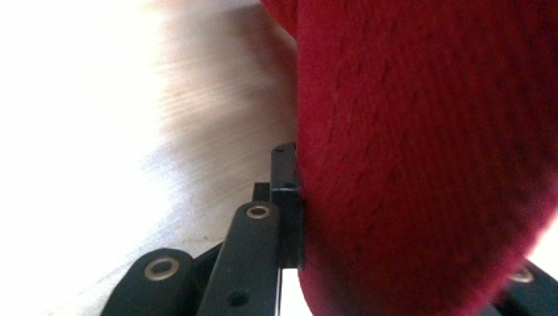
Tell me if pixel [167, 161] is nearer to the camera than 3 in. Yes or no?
no
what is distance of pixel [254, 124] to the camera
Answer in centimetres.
approx. 15.7 cm
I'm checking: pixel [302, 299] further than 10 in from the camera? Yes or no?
no
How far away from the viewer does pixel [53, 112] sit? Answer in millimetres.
approx. 130 mm
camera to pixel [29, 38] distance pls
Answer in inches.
approx. 5.7 in
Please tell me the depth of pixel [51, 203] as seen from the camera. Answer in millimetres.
approx. 114 mm
